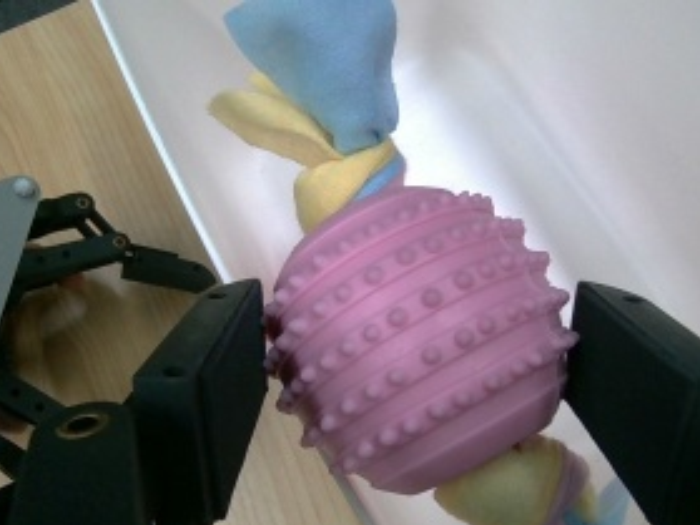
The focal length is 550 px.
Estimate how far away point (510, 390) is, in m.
0.085
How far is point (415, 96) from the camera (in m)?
0.305
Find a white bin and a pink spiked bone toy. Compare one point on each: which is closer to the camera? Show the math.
White bin: pixel (673, 129), depth ≈ 21.7 cm
Pink spiked bone toy: pixel (420, 335), depth ≈ 8.3 cm
Compare the depths: 8.3 < 21.7
Closer to the camera: pink spiked bone toy
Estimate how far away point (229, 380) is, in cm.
8.0
